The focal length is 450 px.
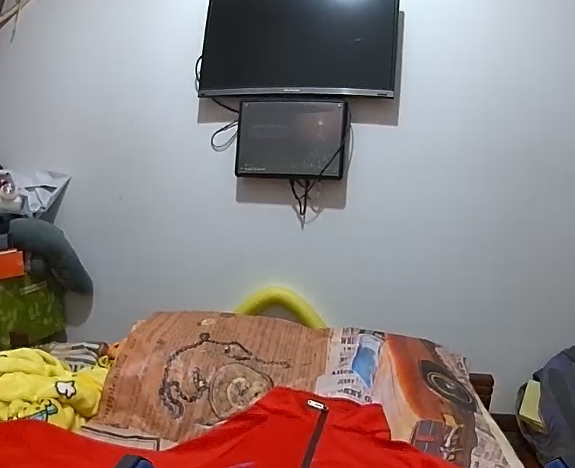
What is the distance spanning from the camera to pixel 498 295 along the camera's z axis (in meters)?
1.56

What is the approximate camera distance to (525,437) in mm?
1373

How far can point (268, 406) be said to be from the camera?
688 millimetres

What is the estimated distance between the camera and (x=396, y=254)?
5.313ft

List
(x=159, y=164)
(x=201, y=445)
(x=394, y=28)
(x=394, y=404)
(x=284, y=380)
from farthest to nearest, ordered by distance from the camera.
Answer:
(x=159, y=164)
(x=394, y=28)
(x=284, y=380)
(x=394, y=404)
(x=201, y=445)

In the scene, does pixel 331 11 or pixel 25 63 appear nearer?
pixel 331 11

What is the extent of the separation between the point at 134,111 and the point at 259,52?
0.58 m

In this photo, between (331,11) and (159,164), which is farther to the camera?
(159,164)

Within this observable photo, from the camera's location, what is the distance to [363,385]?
2.480 ft

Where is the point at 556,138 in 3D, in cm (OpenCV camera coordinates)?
(99.2, -41.4, 146.7)

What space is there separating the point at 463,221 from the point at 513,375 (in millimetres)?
657

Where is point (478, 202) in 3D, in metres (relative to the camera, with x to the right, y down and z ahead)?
(0.691, -0.138, 1.546)

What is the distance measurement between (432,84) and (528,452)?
1424 mm

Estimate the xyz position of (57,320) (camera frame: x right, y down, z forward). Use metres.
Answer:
(-1.041, 0.329, 1.803)

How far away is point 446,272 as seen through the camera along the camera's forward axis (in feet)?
5.21

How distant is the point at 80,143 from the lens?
182.4 centimetres

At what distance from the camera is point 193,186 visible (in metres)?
1.74

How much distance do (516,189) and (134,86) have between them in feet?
5.15

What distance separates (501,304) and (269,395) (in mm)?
1193

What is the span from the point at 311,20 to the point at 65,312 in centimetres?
161.6

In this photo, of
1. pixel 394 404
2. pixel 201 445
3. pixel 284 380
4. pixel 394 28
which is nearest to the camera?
pixel 201 445

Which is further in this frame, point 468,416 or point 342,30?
point 342,30

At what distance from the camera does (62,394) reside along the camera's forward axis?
65.8cm
